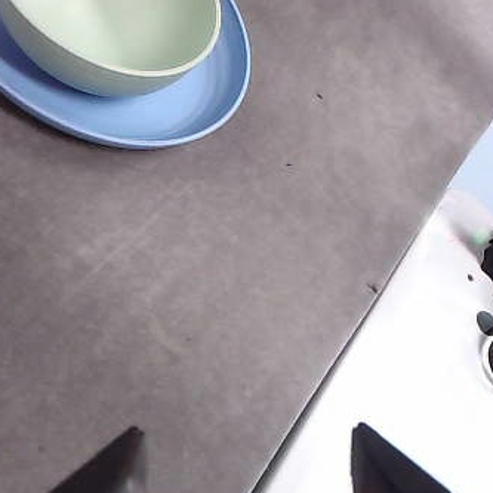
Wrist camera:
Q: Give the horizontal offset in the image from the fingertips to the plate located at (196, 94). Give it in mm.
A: From here, 38 mm to the left.
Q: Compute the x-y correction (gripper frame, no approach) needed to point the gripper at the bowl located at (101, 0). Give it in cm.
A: Move 10.2 cm to the left and 9.0 cm up.
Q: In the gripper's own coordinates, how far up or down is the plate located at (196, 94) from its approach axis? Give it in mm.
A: You'd move 32 mm up.
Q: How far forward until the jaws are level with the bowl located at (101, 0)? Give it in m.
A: Close to 0.387 m.
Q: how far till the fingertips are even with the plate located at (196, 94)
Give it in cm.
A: 36.6 cm more.
